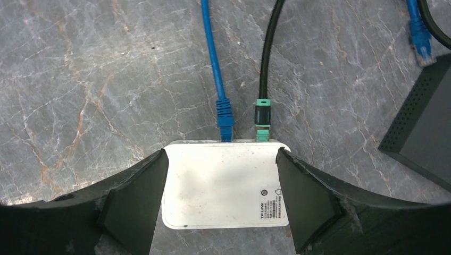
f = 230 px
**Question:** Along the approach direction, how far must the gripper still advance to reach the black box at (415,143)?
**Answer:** Around 0.031 metres forward.

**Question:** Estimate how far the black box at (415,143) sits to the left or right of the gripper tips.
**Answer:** That's 0.164 metres to the right.

